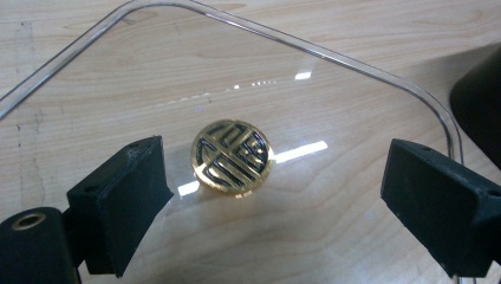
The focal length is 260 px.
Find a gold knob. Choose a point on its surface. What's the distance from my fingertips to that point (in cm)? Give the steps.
Where the fingertips would meet: pixel (272, 159), depth ≈ 11.4 cm
Gold knob: pixel (233, 157), depth ≈ 10.1 cm
Forward = object depth − fingertip depth = 10.1 − 11.4 = -1.3 cm
Right of the fingertips ≈ -1.6 cm
Down from the fingertips ≈ -0.1 cm
Total distance = √(forward² + right² + down²) = √((-1.3)² + (-1.6)² + (-0.1)²) = 2.1 cm
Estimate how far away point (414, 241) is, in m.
0.129
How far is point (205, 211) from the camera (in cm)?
12.3
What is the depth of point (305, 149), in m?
0.148
